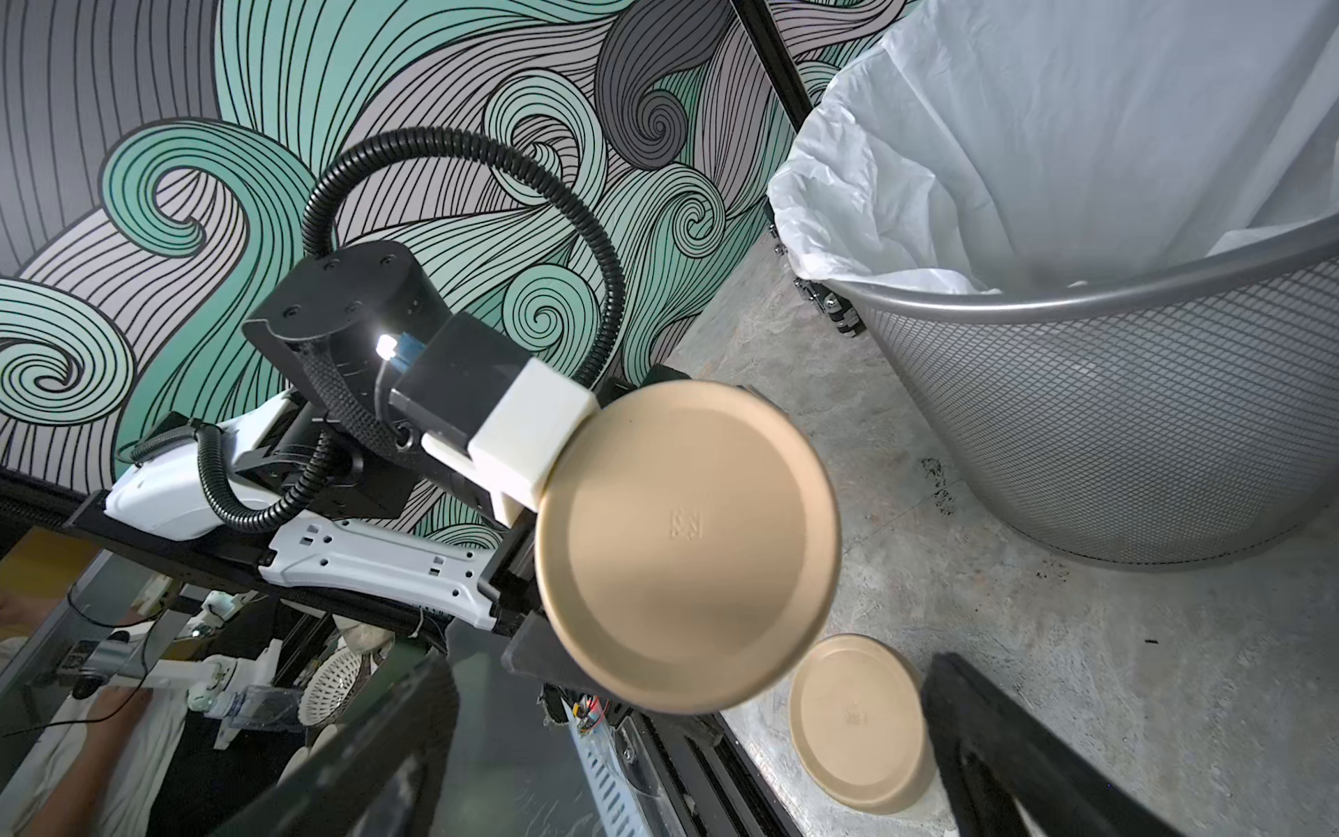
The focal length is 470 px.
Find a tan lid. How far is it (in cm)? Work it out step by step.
Pixel: (685, 533)
Edge pixels: (536, 547), (839, 547)
Size in the image = 839 - 536 = 303 px
Real size ~ 7.7 cm
Distance from the camera = focal length * real size / size in the image = 470 * 7.7 / 303 = 11.9 cm
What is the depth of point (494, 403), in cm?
12.4
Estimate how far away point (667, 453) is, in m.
0.13
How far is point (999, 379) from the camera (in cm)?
20.0
